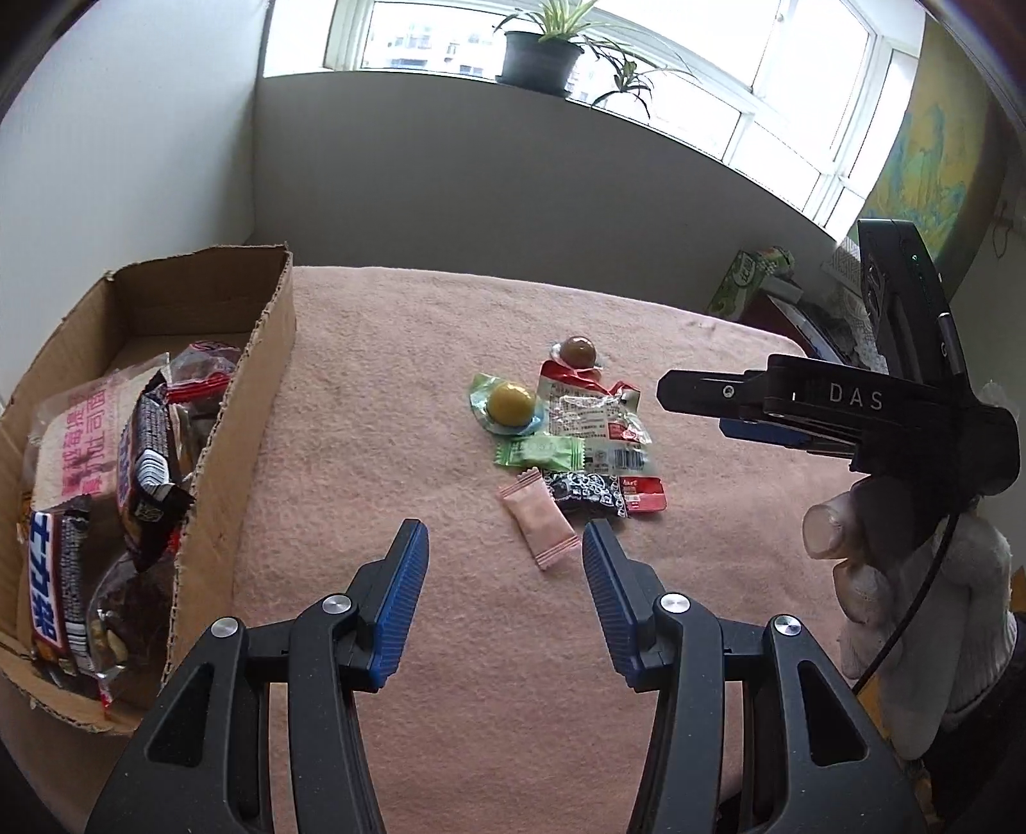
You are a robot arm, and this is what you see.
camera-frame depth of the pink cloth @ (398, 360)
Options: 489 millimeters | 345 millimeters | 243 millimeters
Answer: 243 millimeters
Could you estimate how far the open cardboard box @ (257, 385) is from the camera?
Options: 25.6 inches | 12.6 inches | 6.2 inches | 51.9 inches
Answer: 6.2 inches
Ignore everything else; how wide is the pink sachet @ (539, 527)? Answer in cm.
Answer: 2.1 centimeters
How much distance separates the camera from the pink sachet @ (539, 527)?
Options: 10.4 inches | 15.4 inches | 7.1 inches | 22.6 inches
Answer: 7.1 inches
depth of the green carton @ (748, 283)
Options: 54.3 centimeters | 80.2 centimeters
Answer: 80.2 centimeters
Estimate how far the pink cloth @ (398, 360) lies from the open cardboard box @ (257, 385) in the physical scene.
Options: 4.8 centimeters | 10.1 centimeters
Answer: 10.1 centimeters
